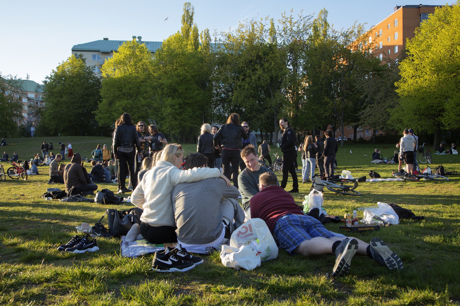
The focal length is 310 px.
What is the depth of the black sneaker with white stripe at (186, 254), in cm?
344.9
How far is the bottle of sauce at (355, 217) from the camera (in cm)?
513.7
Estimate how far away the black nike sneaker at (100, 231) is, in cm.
466.4
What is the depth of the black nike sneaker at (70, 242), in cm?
396.5
